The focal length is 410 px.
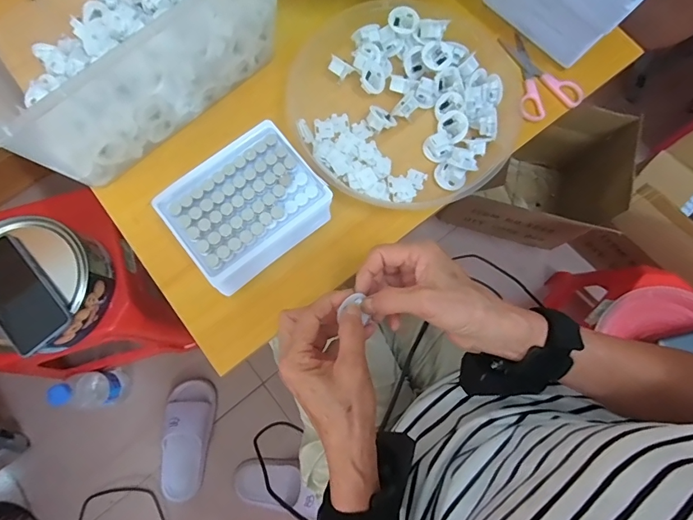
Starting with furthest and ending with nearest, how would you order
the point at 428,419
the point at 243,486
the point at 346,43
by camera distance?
the point at 243,486
the point at 346,43
the point at 428,419

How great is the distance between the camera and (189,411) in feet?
2.56

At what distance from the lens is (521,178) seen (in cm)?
97.3

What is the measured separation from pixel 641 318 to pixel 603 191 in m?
0.28

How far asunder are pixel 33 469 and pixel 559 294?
3.812 feet

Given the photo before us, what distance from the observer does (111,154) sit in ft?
1.26

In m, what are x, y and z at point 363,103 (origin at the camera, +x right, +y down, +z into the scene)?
(0.018, -0.171, 0.450)

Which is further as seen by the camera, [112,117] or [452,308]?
[112,117]

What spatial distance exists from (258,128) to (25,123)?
0.23 meters

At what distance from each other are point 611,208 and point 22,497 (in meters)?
1.24

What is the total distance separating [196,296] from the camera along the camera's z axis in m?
0.40

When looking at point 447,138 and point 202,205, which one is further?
point 447,138

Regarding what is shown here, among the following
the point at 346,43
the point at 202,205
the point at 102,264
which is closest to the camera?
the point at 202,205

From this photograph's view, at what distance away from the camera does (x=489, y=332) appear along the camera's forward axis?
0.31m

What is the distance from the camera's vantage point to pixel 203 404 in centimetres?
79.9

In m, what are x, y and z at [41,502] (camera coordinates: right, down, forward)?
(-0.606, 0.481, 0.789)

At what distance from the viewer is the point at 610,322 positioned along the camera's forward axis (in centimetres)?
65.3

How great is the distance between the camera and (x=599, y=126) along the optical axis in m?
0.81

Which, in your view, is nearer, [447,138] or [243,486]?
[447,138]

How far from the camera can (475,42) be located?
1.447 feet

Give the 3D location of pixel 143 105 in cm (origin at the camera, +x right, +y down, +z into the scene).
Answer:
(-18.7, -14.2, 37.1)

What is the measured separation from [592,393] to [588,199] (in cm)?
64.0

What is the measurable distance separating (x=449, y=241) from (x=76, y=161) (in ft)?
2.49
